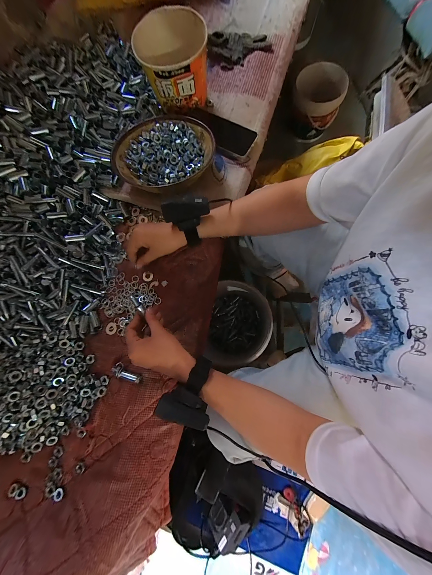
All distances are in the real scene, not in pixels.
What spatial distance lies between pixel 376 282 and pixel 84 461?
513mm

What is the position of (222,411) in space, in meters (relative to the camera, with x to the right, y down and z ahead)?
(0.009, 0.175, 0.287)

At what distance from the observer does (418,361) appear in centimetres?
18.9

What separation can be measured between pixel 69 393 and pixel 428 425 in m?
0.473

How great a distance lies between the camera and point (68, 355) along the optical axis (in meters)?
0.377

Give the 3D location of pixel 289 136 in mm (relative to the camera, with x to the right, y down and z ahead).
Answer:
(367, -758, 1020)

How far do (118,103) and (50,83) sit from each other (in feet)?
0.448

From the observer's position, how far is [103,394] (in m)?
0.361

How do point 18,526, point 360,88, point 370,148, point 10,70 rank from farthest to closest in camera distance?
point 360,88 → point 10,70 → point 18,526 → point 370,148

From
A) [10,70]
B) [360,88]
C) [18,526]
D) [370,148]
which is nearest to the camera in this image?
[370,148]

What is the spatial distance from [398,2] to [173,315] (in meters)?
1.284

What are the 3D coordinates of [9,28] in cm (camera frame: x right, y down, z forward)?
(-47.8, -60.2, 47.2)

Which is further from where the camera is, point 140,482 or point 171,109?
point 171,109

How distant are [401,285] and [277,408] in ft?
0.726

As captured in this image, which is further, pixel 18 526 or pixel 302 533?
pixel 302 533

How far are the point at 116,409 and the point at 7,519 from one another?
230 millimetres

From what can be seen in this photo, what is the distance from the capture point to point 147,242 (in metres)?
0.345

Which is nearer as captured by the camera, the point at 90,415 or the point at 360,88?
the point at 90,415

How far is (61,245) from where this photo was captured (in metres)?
0.379

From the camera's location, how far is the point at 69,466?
34.2cm

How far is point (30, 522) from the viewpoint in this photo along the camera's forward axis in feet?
1.059

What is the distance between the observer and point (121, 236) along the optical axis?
0.436 metres

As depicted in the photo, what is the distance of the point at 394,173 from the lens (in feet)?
0.627
